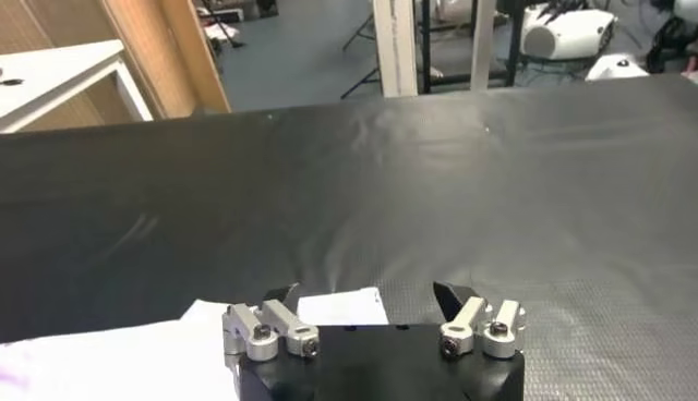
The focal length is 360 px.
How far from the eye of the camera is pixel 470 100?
45.3 centimetres

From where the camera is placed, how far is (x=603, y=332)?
0.715 ft

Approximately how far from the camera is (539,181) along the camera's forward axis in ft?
1.073

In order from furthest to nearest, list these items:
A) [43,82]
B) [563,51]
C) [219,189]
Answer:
1. [563,51]
2. [43,82]
3. [219,189]

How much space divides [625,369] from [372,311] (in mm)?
150

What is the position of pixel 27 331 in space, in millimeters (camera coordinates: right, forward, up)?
(-257, 283, -99)

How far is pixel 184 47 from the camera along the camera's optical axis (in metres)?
2.071

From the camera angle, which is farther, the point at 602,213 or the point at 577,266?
the point at 602,213

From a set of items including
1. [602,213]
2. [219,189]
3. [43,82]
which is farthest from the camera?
[43,82]

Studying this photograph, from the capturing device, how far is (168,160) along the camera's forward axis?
1.488 feet

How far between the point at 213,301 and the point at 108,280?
0.111m

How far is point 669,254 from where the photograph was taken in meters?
0.251

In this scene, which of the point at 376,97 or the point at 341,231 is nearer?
the point at 341,231

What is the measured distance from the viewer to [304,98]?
8.157ft

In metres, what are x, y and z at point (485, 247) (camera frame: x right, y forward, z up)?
(0.105, 0.280, -0.032)

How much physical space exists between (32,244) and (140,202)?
109 millimetres

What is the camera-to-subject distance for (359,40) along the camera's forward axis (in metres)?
3.279

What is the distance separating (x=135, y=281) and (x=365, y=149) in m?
0.259

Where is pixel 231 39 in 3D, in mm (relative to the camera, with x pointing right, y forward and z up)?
(-1214, 3627, 1693)

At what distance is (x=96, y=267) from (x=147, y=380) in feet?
0.488

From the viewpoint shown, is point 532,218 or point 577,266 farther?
point 532,218

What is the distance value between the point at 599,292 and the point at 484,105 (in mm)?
273

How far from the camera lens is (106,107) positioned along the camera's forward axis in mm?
2030
